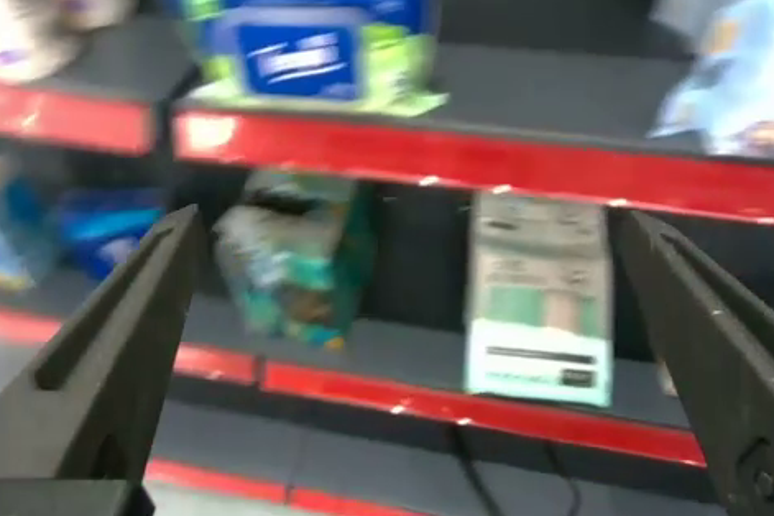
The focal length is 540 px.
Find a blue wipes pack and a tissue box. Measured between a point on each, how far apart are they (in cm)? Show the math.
Blue wipes pack: pixel (308, 40), depth ≈ 38.7 cm
Tissue box: pixel (538, 286), depth ≈ 69.9 cm
Offset in the image plane ≈ 32.3 cm
Depth offset = 69.9 - 38.7 = 31.2 cm
Total distance = √(offset in the image plane² + depth offset²) = √(32.3² + 31.2²) = 44.9 cm
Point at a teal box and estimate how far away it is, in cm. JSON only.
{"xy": [294, 234], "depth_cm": 61.4}
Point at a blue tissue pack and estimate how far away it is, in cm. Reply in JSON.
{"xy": [104, 217], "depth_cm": 69.8}
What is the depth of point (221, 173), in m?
0.863
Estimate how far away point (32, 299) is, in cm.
77.2
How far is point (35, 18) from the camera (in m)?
0.437
